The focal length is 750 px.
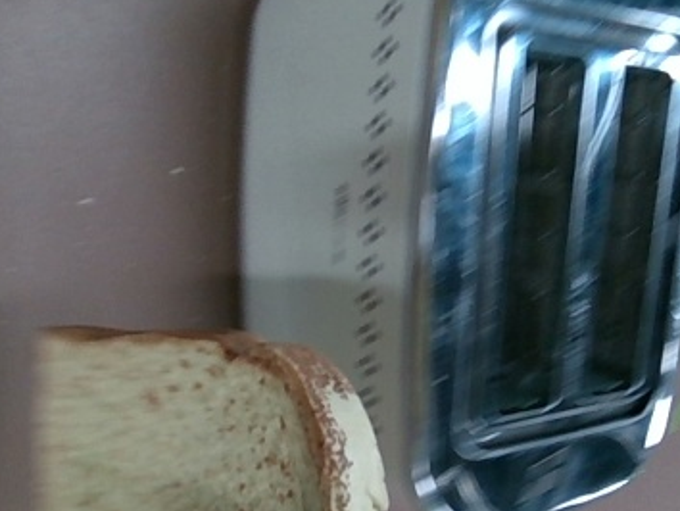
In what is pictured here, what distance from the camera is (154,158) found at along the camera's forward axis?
381 millimetres

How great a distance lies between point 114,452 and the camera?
0.18 metres

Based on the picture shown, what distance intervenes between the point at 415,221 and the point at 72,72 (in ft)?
0.63

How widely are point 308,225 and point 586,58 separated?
0.445ft

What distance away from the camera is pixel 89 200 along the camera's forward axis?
0.37m

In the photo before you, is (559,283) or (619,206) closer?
(559,283)

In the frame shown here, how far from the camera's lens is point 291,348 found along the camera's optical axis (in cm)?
16.7

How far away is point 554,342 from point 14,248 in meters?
0.25

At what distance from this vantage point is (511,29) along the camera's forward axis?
0.25 meters

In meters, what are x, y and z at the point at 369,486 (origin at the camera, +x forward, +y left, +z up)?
(0.154, -0.006, -0.049)

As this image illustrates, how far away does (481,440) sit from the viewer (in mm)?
282

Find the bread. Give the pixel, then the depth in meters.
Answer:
(187, 485), 0.168 meters

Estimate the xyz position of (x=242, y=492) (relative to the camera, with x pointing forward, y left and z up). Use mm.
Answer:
(161, 21, -52)

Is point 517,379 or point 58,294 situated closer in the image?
point 517,379

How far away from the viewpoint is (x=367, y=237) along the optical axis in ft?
0.95

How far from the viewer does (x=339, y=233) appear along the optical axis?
1.021 feet

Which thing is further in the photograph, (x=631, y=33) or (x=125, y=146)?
(x=125, y=146)

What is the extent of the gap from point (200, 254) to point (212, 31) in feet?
0.37

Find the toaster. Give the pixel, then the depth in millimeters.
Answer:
[523, 196], 277 millimeters
